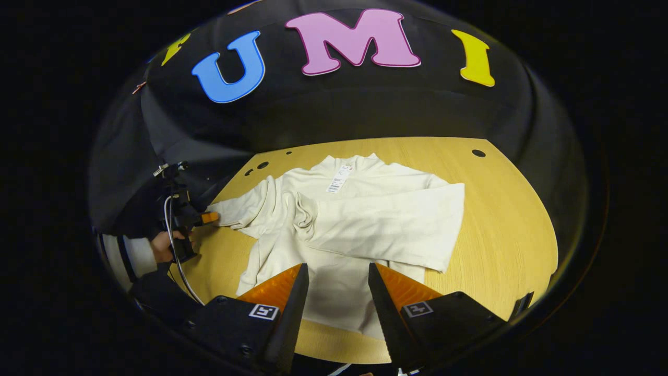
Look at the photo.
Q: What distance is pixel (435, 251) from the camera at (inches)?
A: 8.5 inches
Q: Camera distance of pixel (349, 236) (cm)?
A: 30.3 centimeters
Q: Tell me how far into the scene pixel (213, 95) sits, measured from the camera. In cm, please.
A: 37.8 centimeters
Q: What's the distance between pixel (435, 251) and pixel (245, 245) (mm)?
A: 404 millimeters
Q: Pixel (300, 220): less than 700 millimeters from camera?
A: yes
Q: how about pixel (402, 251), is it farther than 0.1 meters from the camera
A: yes
